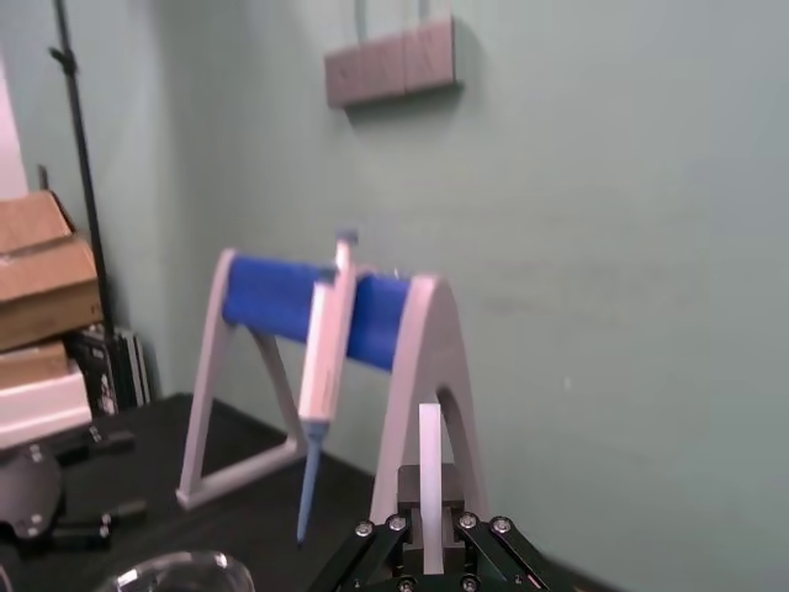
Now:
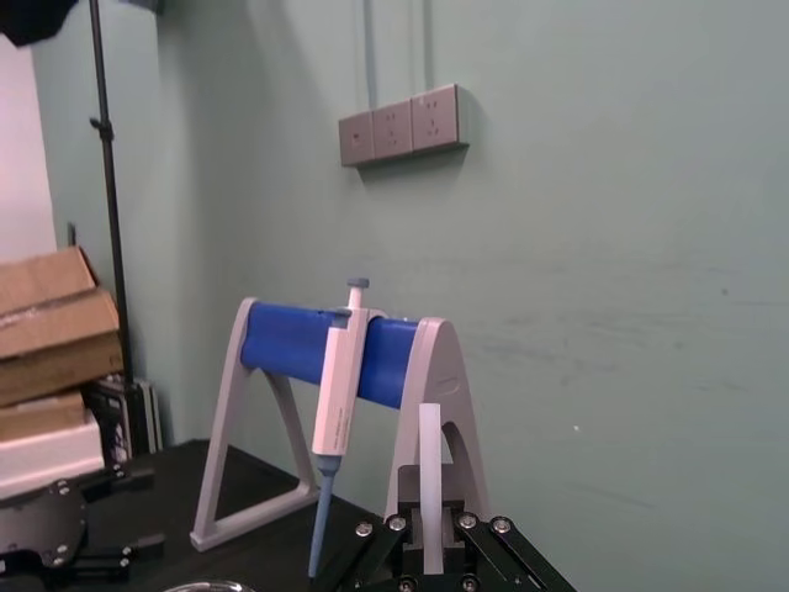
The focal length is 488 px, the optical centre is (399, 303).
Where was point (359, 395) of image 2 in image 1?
[348, 355]
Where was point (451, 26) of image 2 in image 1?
out of view
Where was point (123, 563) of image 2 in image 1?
[103, 532]
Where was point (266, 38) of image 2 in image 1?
out of view
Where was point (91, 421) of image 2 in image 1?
[76, 371]
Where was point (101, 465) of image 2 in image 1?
[87, 417]
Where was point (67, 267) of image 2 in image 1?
[39, 213]
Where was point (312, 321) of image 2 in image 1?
[297, 277]
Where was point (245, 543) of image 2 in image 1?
[233, 500]
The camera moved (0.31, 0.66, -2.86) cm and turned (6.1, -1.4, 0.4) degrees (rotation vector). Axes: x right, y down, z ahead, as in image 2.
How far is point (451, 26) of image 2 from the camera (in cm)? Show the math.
Same point in image 1: out of view, so can't triangulate
Depth ~ 76.2 cm
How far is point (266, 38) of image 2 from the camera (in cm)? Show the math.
Same point in image 1: out of view, so can't triangulate
Depth ~ 106.0 cm
